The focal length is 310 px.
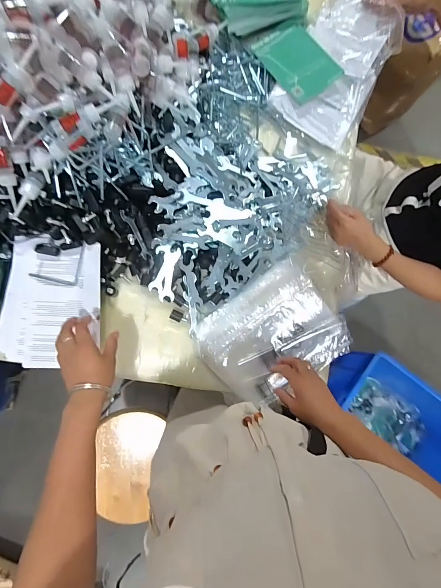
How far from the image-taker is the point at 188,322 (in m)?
0.607

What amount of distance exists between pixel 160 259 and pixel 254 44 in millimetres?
510

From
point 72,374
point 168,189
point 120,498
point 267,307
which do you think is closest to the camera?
point 72,374

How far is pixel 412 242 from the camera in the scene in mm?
719

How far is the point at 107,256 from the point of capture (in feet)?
1.931

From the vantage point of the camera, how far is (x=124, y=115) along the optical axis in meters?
0.503

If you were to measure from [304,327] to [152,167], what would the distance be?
0.415 meters

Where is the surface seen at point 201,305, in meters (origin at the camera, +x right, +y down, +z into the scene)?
(-0.038, 0.023, 0.606)

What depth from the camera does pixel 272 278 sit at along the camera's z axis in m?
0.609

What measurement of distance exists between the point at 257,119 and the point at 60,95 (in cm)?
38.7

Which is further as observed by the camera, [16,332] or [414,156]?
[414,156]

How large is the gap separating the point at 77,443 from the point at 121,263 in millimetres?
323

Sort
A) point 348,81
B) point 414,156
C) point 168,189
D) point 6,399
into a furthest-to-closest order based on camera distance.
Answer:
point 414,156 > point 6,399 > point 348,81 > point 168,189

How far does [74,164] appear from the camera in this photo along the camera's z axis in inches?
19.80

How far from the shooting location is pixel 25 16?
46.8cm

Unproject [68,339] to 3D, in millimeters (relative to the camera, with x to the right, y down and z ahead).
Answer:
(-232, 69, 475)

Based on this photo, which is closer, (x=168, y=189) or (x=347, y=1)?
(x=168, y=189)

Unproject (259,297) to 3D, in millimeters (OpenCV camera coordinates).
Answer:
(75, 6, 595)

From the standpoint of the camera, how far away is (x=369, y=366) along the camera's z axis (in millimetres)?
1011

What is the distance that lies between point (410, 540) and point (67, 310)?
0.566 meters

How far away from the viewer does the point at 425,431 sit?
1.322 m

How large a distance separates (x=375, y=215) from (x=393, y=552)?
0.772 meters

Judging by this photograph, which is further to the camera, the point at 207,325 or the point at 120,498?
the point at 120,498
